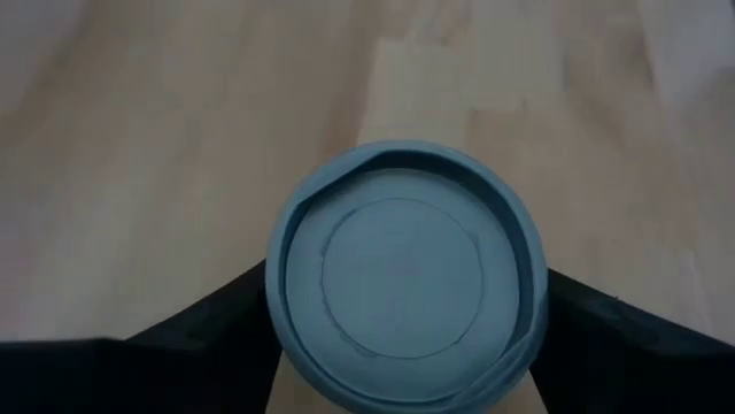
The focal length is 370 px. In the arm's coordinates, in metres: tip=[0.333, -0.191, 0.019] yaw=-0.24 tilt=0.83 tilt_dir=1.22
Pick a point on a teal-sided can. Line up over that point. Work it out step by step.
Teal-sided can: pixel (408, 283)
Where the gripper would land: (404, 275)
Offset right in the picture ≈ -0.003 m
Offset up in the picture ≈ -0.008 m
Picture right, in the arm's axes = (cos(yaw), sin(yaw)) = (cos(-0.24), sin(-0.24)) = (0.971, -0.238)
Picture up, in the arm's axes = (-sin(yaw), cos(yaw)) = (0.238, 0.971)
Move = offset right · picture right + offset up · picture up = -0.003 · (0.971, -0.238) + (-0.008) · (0.238, 0.971) = (-0.005, -0.007) m
Target = tip + move = (0.333, -0.191) + (-0.005, -0.007) = (0.328, -0.198) m
Distance to move = √((-0.005)² + (-0.007)²) = 0.009 m
Lined up before the move (within 0.02 m)? 0.009 < 0.02, so yes
